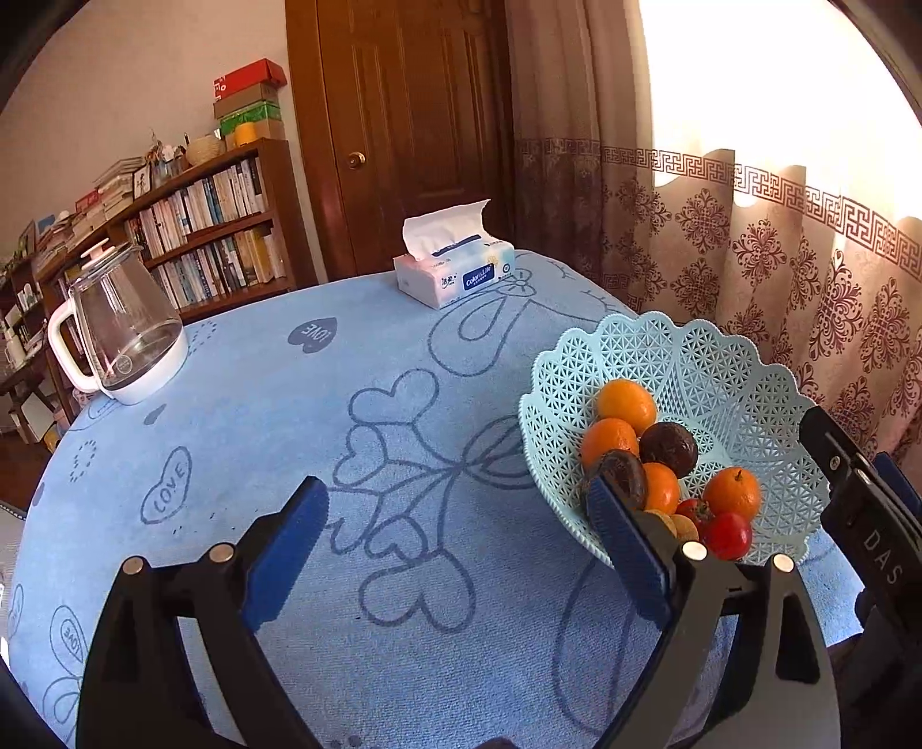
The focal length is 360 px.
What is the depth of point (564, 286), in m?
0.413
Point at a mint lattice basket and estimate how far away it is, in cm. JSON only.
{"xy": [741, 407], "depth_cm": 20.7}
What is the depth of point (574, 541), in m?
0.176
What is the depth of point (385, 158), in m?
1.114
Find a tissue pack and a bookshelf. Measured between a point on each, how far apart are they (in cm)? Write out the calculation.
Tissue pack: at (453, 261), depth ≈ 38.6 cm
Bookshelf: at (283, 209), depth ≈ 101.7 cm
Gap in the image plane ≈ 75.2 cm
Depth gap = 101.7 − 38.6 = 63.1 cm
Distance = √(gap in the image plane² + depth gap²) = √(75.2² + 63.1²) = 98.2 cm
